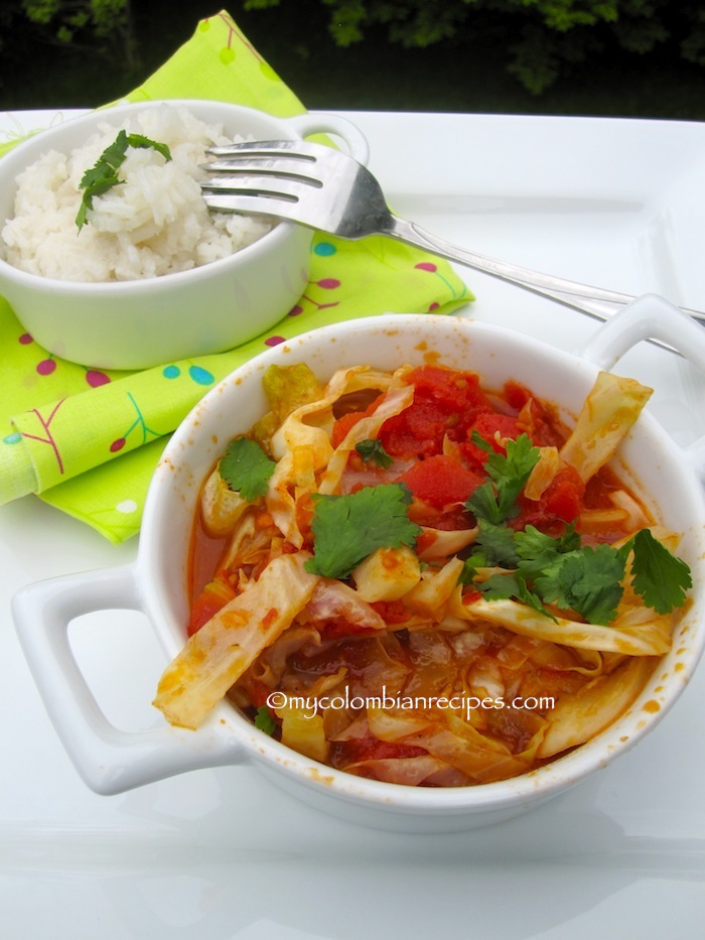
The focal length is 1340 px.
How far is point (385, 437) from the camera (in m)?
0.382
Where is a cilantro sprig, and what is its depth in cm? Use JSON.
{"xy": [576, 570], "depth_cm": 34.6}
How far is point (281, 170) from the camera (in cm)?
49.4
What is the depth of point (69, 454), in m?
0.434
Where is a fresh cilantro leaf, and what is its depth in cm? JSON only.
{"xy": [359, 527], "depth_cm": 34.9}
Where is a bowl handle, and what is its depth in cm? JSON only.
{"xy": [81, 706], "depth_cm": 32.3}
